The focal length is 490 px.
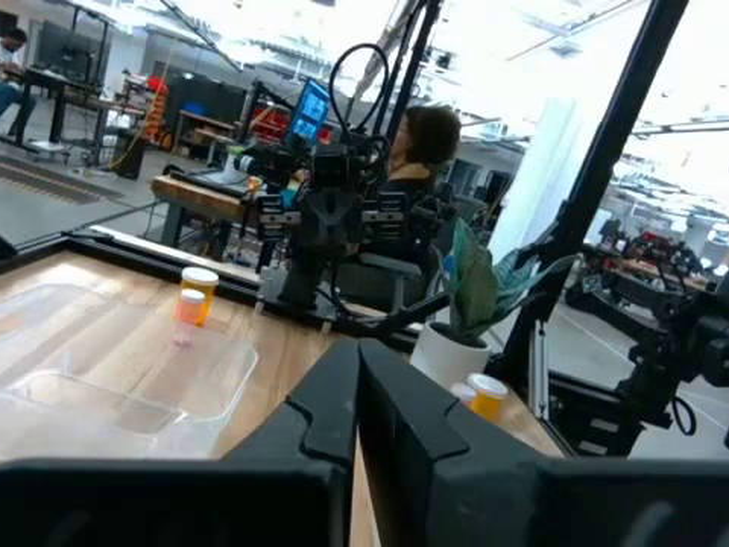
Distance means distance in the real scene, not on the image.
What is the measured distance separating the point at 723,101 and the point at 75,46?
566.5 cm

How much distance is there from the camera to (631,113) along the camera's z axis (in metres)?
0.719

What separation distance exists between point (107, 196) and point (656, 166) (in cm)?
493.0

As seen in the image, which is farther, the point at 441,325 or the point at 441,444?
the point at 441,325

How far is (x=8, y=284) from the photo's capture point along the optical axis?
0.535 meters

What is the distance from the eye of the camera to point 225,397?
0.473 meters

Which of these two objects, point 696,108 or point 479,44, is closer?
point 696,108

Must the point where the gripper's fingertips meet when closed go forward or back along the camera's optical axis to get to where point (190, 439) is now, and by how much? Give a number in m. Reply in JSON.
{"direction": "forward", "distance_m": 0.231}

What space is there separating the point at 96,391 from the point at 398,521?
0.416 meters

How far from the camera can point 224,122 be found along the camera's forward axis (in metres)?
4.779

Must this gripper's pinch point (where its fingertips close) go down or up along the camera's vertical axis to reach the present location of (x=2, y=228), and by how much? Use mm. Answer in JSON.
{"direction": "up", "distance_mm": 309}

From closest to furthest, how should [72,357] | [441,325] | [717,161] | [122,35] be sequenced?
[72,357]
[441,325]
[717,161]
[122,35]

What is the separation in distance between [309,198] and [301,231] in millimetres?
56

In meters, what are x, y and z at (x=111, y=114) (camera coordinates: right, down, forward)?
(-2.662, -1.672, 4.933)

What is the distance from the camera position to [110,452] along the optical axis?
1.051 feet

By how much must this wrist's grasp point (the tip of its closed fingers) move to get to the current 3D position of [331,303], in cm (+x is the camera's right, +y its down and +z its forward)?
(-5.3, 2.7, 66.2)

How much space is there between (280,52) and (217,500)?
509.8 cm

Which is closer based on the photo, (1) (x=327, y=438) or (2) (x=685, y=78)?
(1) (x=327, y=438)

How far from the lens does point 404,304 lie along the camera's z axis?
30.94 inches

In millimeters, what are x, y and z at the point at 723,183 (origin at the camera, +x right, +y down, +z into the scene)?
(2807, -709, 4112)

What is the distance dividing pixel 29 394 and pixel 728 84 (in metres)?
5.010

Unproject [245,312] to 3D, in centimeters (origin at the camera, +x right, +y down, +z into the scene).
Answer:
(-17.7, 5.7, 71.3)

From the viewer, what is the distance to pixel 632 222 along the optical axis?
4.474 meters

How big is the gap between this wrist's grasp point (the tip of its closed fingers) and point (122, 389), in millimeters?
394

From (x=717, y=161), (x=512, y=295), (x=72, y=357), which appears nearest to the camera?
(x=72, y=357)

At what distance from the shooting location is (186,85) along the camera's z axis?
15.431ft

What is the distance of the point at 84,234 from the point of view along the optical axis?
740 mm
